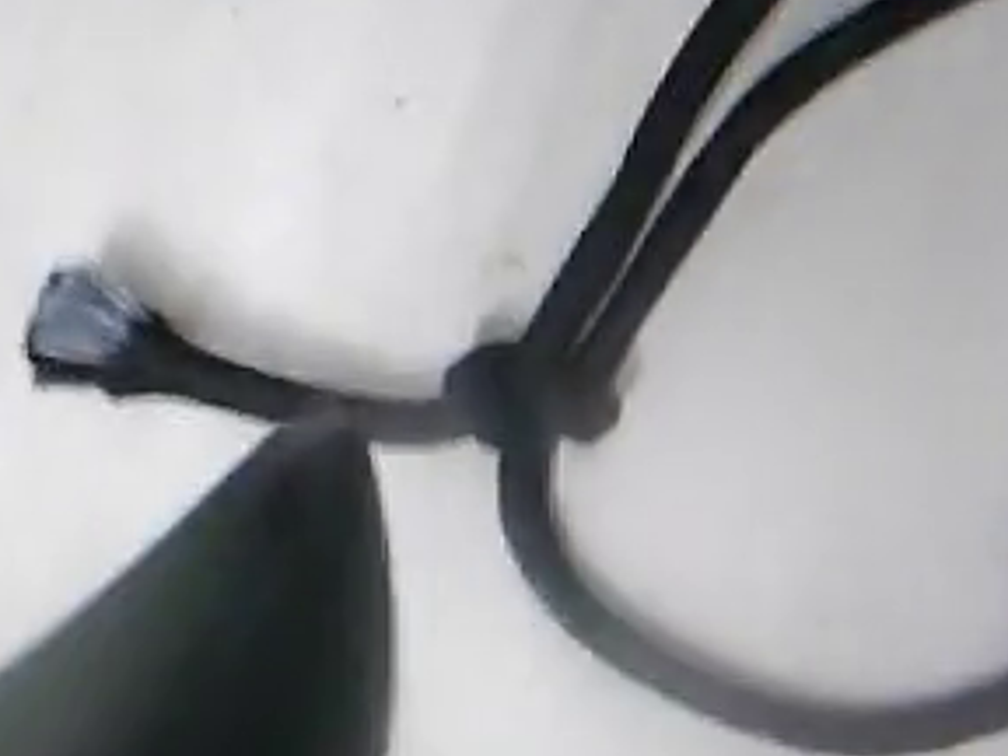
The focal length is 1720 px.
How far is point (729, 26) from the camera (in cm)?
25.1
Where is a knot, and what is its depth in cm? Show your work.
Position in the image: (505, 397)
Edge pixels: (452, 367), (592, 440)
Apparent size = √((592 - 452)² + (440 - 367)²) = 158 px
Physical size ≈ 2.3 cm
Distance = focal length · physical size / apparent size = 1720 · 2.3 / 158 = 25.0 cm
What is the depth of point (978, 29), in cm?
25.2
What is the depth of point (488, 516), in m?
0.261
